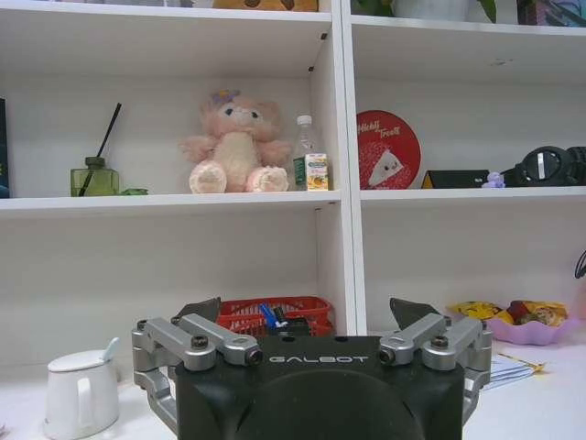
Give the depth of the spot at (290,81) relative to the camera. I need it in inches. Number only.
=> 35.1
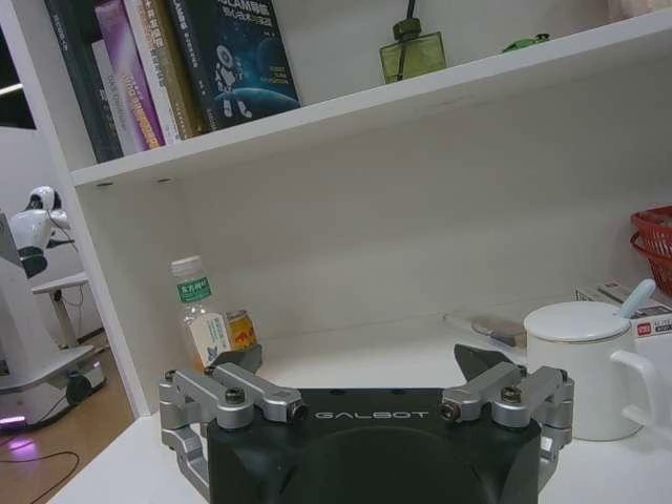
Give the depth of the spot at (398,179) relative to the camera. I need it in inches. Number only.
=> 26.0
